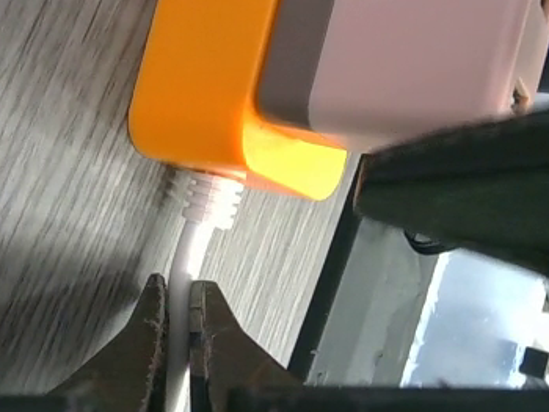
The point at (126, 44): more than 22 cm from the lens or not?
[A] No
[B] Yes

[A] No

What's the as-the-crow-flies distance from the pale pink plug at (416, 5) to the point at (82, 44)?
[A] 2 cm
[B] 3 cm
[C] 12 cm
[D] 6 cm

[D] 6 cm

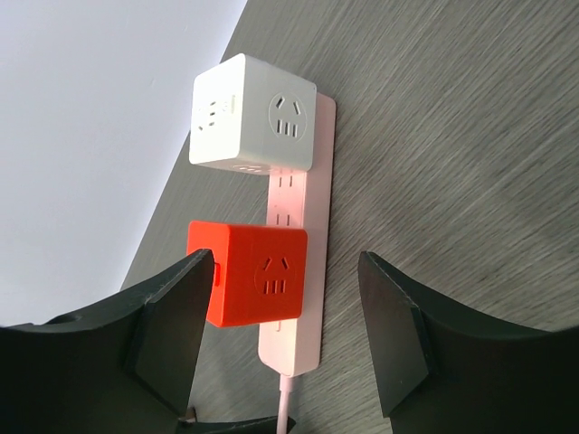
The point at (431, 175): more than 40 cm from the lens or not?
[A] No
[B] Yes

[A] No

What's the as-the-crow-flies distance from the white cube at (253, 113) to the pink socket strip at (296, 339)?
[A] 4 cm
[B] 15 cm
[C] 8 cm

[B] 15 cm

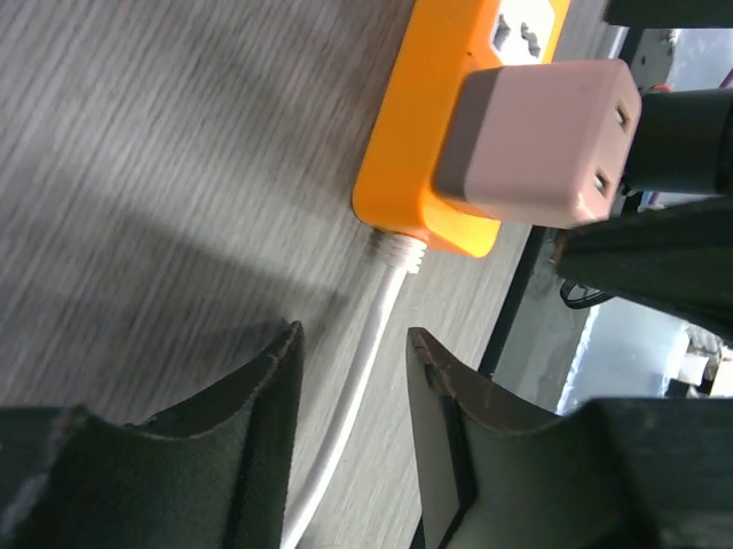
The point at (268, 217): more than 30 cm from the lens or not?
[A] Yes
[B] No

[B] No

What's the as-the-crow-flies distance from the plug at (538, 142) to the point at (268, 217)?
[A] 5 cm
[B] 3 cm
[C] 8 cm
[D] 2 cm

[C] 8 cm

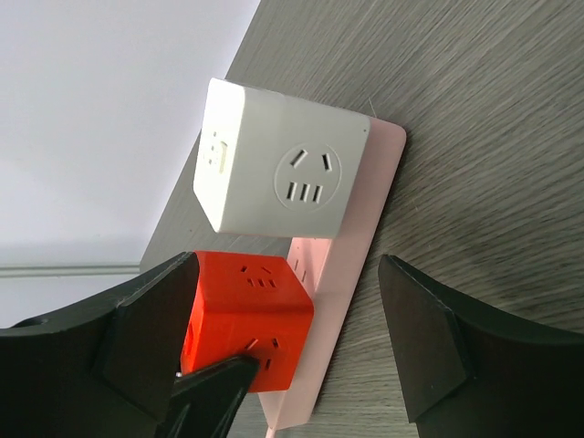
The point at (447, 180): more than 30 cm from the lens or not?
[A] No
[B] Yes

[A] No

What's the as-the-crow-flies distance from the pink strip at (351, 264) to the point at (19, 29)?
[A] 39 cm
[B] 82 cm

[A] 39 cm

